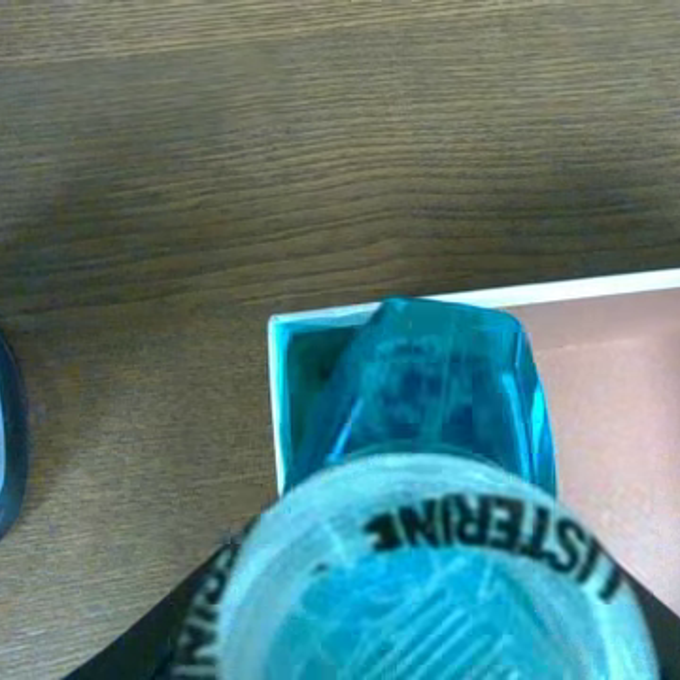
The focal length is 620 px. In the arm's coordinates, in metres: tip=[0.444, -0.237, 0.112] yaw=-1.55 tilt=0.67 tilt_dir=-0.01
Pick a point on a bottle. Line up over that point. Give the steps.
Bottle: at (431, 407)
Where the gripper would land: (407, 558)
Gap right in the picture ≈ 0.002 m
Gap up in the picture ≈ 0.021 m
Picture right, in the arm's axes = (cos(yaw), sin(yaw)) = (cos(-1.55), sin(-1.55)) = (0.021, -1.000)
Picture up, in the arm's axes = (-sin(yaw), cos(yaw)) = (1.000, 0.021)
Move = gap right * picture right + gap up * picture up = 0.002 * (0.021, -1.000) + 0.021 * (1.000, 0.021) = (0.021, -0.002) m
Target = tip + move = (0.444, -0.237) + (0.021, -0.002) = (0.465, -0.239) m
Distance to move = sqrt(0.021^2 + (-0.002)^2) = 0.021 m
Lined up before moving (within 0.02 m)? 0.021 >= 0.02, so no
